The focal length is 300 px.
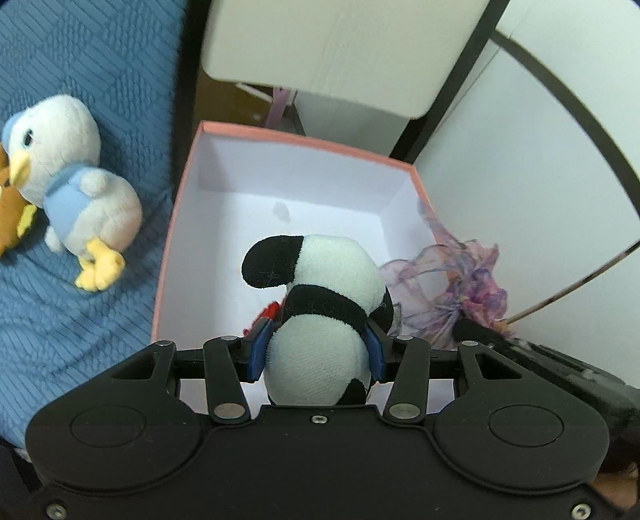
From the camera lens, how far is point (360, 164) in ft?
1.344

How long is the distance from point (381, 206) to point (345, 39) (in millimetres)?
268

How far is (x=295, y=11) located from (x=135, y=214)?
28.7cm

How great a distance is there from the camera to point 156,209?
1.193 ft

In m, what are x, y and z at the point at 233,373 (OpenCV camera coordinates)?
(-0.025, 0.033, 0.079)

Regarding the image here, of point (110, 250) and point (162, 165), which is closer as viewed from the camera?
point (110, 250)

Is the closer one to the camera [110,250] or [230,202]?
[110,250]

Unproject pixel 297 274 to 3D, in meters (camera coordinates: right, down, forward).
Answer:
(-0.012, 0.009, 0.154)

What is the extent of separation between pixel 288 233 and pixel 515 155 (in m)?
0.347

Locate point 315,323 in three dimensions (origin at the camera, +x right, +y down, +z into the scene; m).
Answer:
(-0.002, 0.028, 0.125)

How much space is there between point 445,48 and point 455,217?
10.74 inches

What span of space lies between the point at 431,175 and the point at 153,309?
0.484m

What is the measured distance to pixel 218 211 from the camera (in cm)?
39.8

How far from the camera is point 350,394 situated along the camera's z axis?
0.113 m

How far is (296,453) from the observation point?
49 mm

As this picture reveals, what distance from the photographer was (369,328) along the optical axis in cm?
12.7

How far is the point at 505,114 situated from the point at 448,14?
0.169 metres

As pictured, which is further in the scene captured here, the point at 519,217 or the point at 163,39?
the point at 519,217

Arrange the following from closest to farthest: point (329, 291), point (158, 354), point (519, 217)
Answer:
point (158, 354)
point (329, 291)
point (519, 217)

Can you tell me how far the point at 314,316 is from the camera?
0.128 m

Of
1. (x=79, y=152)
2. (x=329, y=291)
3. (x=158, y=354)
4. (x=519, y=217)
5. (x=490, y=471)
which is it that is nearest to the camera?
(x=490, y=471)

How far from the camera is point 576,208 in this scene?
0.261 meters

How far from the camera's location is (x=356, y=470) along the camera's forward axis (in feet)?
0.146
